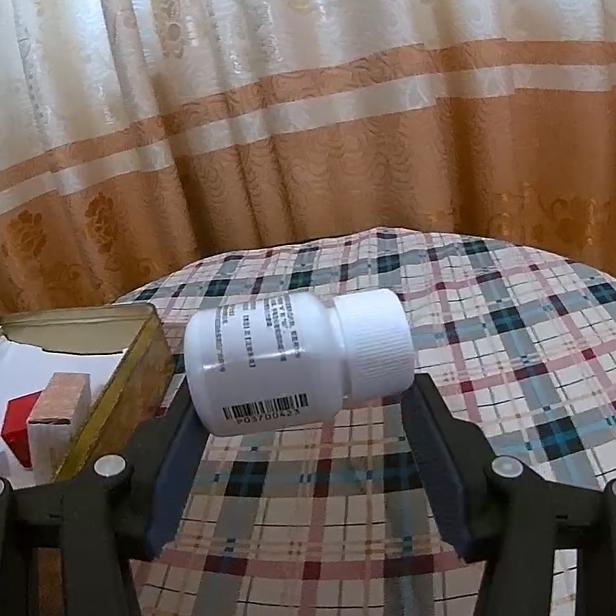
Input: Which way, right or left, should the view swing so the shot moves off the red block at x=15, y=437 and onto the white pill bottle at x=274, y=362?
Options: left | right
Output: right
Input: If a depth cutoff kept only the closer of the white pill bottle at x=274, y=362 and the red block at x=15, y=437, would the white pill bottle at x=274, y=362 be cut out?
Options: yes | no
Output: no
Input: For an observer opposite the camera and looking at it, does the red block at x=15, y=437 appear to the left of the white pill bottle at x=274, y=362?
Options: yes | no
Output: no
